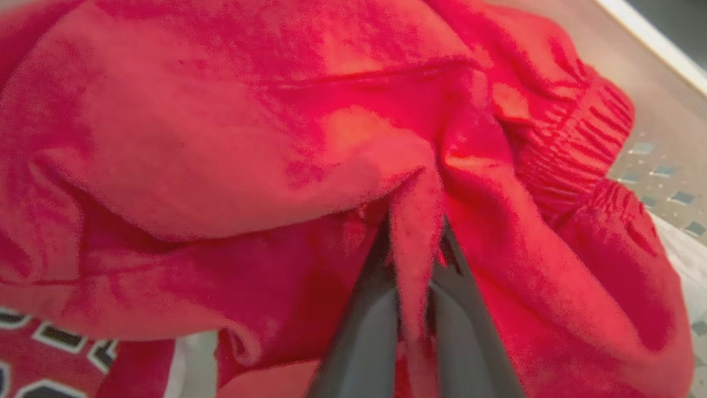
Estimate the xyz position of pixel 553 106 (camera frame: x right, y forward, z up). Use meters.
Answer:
(0.056, 0.104, 0.026)

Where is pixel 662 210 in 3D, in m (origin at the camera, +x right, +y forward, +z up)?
(0.126, 0.145, -0.005)

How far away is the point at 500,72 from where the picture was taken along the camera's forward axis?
4.19 inches

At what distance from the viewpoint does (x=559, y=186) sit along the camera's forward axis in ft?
0.337

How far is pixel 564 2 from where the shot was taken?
11.4 cm

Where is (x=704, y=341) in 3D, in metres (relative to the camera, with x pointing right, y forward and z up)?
(0.134, 0.132, -0.055)

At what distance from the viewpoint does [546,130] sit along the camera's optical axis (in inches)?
4.11

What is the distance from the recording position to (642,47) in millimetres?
110

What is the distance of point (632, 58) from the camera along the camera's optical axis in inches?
4.52

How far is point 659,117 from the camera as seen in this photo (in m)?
0.124

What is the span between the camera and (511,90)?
0.106m

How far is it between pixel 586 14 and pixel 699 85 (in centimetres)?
4.2

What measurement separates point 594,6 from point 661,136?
0.056 meters

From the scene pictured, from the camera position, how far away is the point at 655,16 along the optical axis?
0.272 metres
